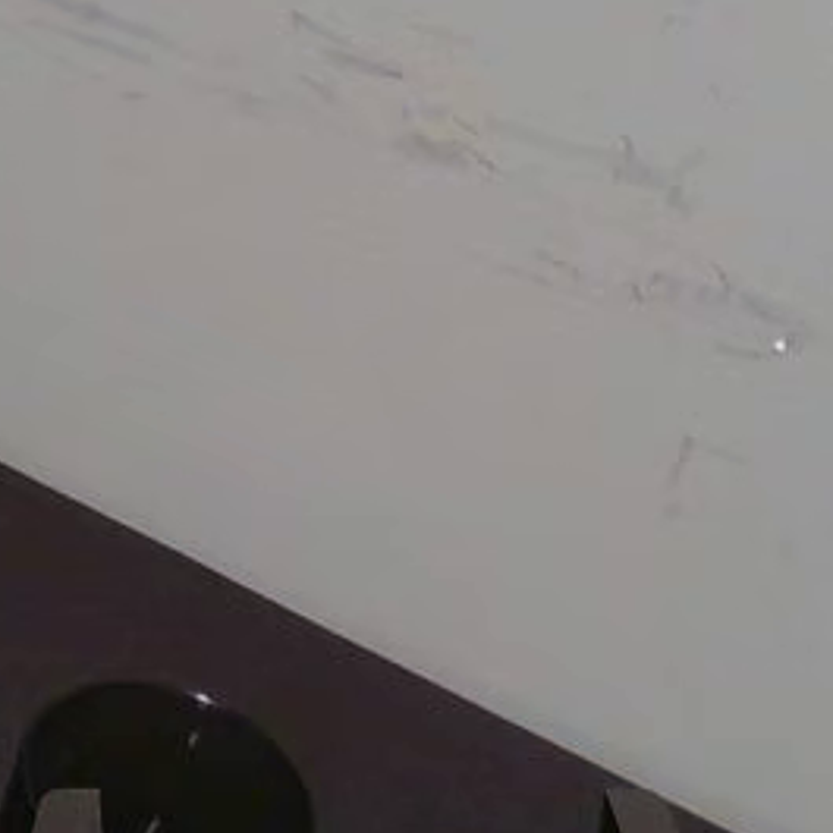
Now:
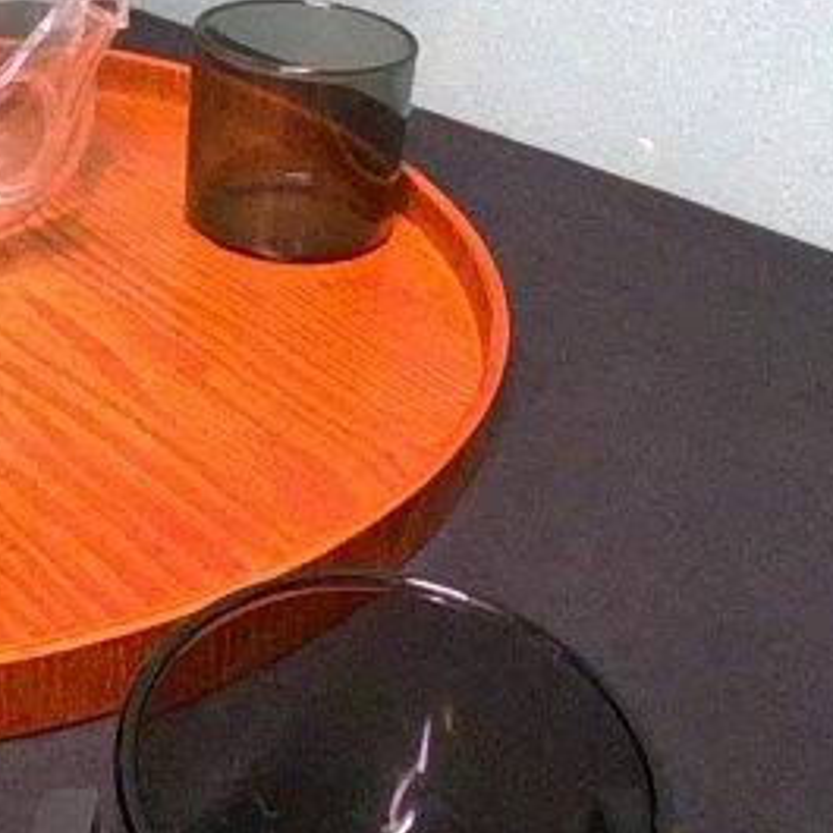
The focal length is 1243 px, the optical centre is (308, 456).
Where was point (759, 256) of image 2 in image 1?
[6, 511]
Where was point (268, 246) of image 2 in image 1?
out of view
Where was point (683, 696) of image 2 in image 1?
out of view
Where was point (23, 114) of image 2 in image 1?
out of view
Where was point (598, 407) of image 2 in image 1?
out of view
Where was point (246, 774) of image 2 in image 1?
out of view
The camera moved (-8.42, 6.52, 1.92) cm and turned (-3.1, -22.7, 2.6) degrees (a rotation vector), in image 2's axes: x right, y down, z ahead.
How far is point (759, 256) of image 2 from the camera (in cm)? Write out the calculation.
Match in image 1: (6, 511)
Lens distortion: small
Corrected for the turn = (6, 511) rotated by (3.1, 22.7, -2.6) degrees = (507, 445)
Parallax in x = 507 - 759 = -252 px
Pixels from centre = 507 - 308 = 199 px
Depth = (focal length * move right - pixels from centre * move ahead) / parallax = (1243 * (-8.42) - 199 * 1.92) / (-252) = (-10466.06 - 382.08) / (-252) = -10848.14 / (-252) = 43.0 cm
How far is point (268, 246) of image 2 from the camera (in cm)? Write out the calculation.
Match in image 1: out of view, so can't triangulate
Estimated depth ~ 37.0 cm
